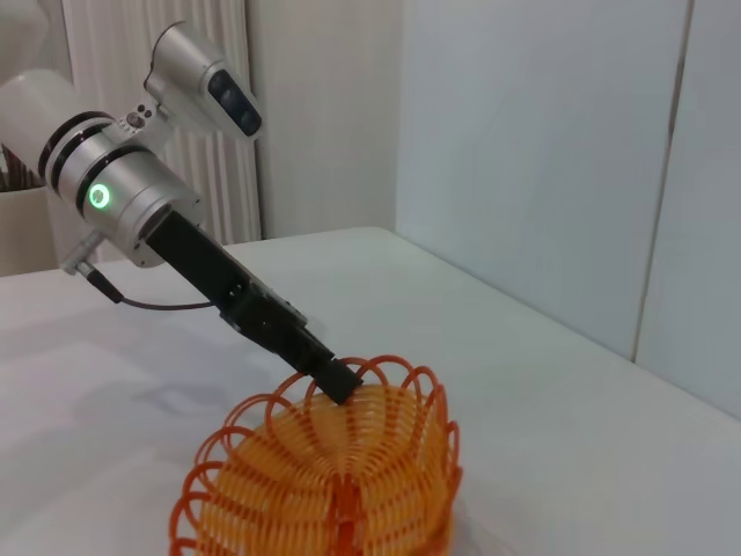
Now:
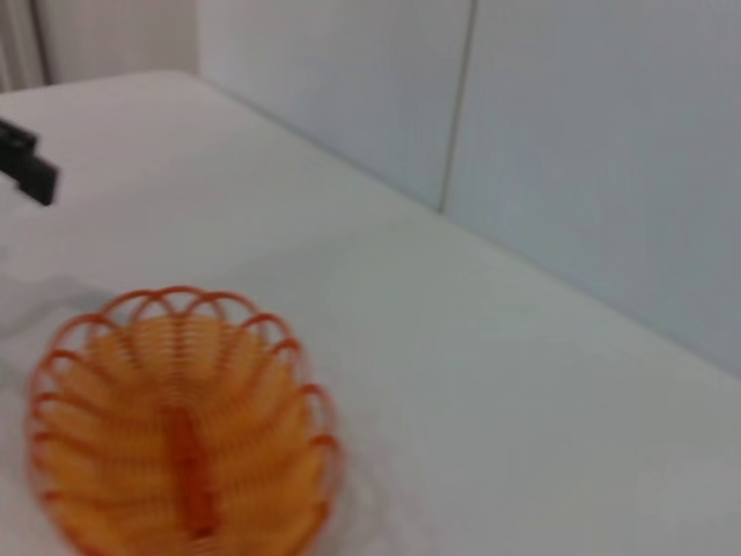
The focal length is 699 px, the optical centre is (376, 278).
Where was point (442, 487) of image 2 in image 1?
out of view
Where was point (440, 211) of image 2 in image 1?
[633, 361]
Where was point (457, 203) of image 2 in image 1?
[652, 355]
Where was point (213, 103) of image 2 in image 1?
[409, 255]
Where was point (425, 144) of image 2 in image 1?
[616, 293]
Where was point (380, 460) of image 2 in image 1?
out of view
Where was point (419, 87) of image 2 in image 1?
[611, 237]
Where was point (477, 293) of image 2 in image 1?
[675, 450]
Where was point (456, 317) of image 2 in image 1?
[650, 473]
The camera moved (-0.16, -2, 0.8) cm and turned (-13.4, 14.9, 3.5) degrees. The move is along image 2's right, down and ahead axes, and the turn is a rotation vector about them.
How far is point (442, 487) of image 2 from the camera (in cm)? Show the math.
Same point in image 1: out of view, so can't triangulate
Depth ≈ 32.9 cm
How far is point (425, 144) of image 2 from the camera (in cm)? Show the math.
Same point in image 1: (616, 293)
Lens distortion: small
Without the rotation = (616, 293) rotated by (13.4, -14.9, -3.5) degrees = (424, 121)
Shift in y = 121 - 144 = -23 px
Pixels from centre = 121 - 278 = -157 px
Depth = (focal length × move down - pixels from centre × move ahead) / shift = (699 × (-2) - (-157) × 0.8) / (-23) = (-1398 - (-125.6)) / (-23) = -1272.4 / (-23) = 55.3 cm
